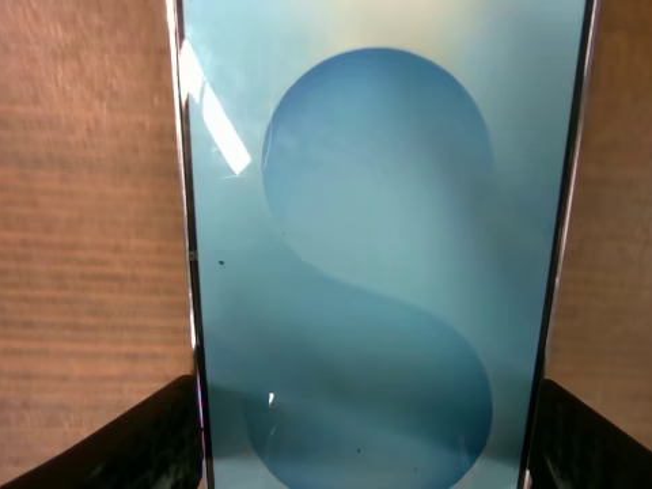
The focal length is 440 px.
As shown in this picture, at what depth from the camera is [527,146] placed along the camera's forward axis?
7.8 cm

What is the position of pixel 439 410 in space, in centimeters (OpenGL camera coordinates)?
(2.3, -3.4, -8.7)

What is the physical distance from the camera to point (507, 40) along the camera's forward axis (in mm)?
73

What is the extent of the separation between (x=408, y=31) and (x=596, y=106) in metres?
0.042

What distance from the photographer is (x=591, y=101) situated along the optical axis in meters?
0.082

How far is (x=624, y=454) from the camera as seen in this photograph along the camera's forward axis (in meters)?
0.059

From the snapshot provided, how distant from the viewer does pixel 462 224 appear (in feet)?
0.260

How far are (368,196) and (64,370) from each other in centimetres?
7.6

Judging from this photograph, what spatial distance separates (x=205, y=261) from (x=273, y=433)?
37 mm

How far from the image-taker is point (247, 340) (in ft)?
0.279

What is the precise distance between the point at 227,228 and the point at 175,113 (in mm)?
25

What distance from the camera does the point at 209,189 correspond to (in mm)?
80

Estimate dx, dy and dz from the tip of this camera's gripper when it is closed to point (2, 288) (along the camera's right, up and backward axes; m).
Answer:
(-0.074, 0.025, -0.001)

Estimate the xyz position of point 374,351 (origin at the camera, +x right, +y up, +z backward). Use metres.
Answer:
(0.009, -0.020, -0.084)

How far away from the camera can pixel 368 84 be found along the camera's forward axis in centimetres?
7.4

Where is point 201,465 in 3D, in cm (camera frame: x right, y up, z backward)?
(-2.7, -4.8, -9.7)

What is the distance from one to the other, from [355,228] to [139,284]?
0.156 ft

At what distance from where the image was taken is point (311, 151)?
77mm

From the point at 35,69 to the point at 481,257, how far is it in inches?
3.50

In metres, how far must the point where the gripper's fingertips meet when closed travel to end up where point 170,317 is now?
0.045

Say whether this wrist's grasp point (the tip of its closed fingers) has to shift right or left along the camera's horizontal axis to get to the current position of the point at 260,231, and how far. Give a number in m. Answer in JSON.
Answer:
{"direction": "left", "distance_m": 0.020}
